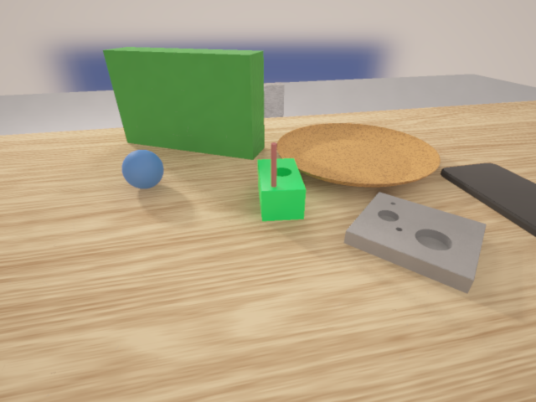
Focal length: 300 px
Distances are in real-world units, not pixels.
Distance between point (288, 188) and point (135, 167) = 0.161 metres
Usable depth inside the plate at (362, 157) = 0.017 metres
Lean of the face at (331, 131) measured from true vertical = 59°
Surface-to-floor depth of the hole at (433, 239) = 0.008 metres
